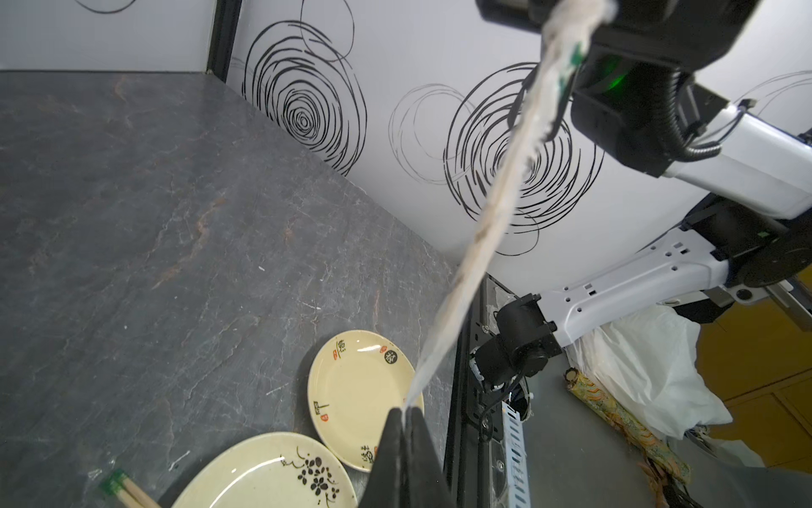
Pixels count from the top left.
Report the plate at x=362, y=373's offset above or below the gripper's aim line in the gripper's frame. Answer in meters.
0.196 down
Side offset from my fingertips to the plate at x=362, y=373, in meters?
0.052 left
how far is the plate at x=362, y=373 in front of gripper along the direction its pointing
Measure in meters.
0.196
